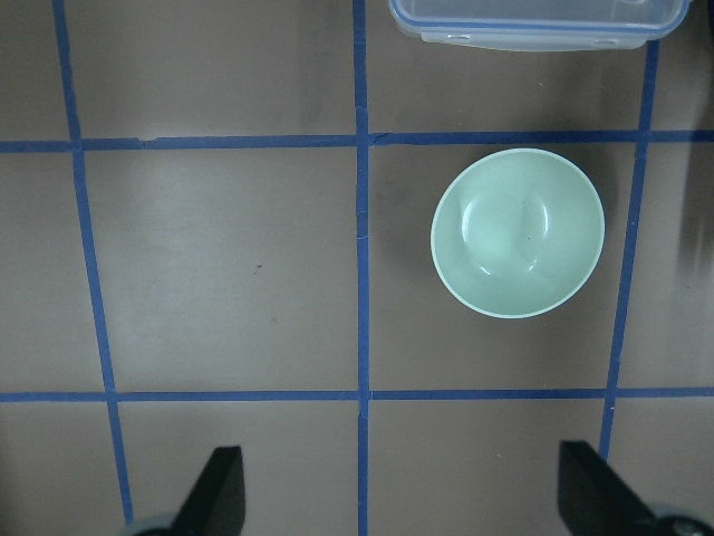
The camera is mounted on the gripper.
Who's closer to the camera, the spot at (203, 514) or the spot at (650, 227)? the spot at (203, 514)
Tell me the distance from the viewpoint to the spot at (435, 87). 431 mm
how far away is the spot at (365, 275) from the camera in this shot 471 mm
